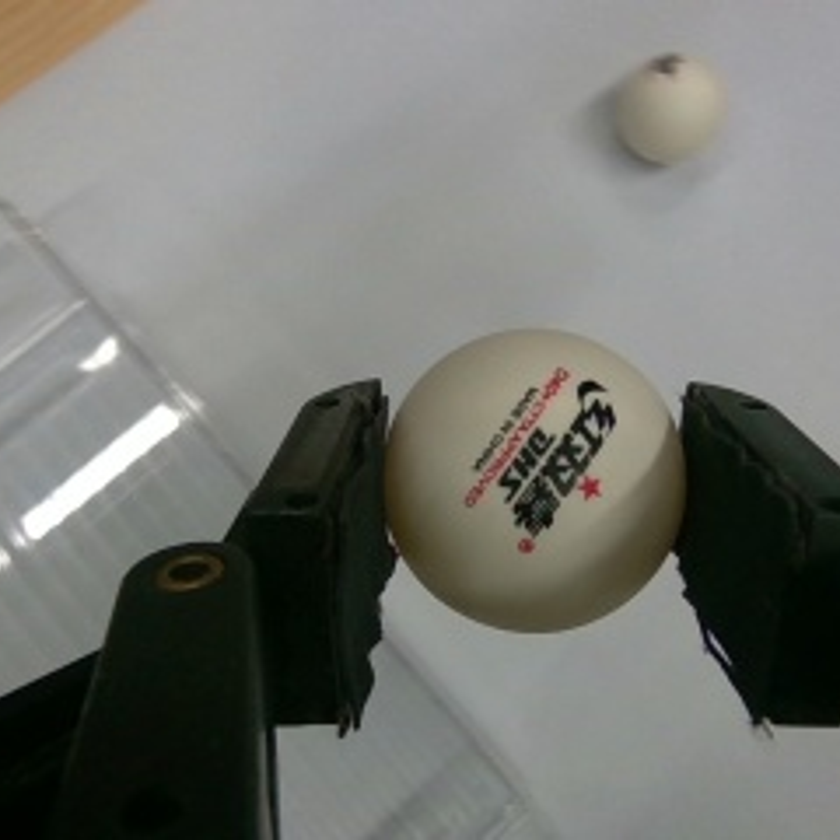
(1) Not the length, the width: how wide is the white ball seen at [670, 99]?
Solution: 3.8cm
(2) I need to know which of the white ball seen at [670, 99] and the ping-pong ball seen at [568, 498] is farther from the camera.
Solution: The white ball
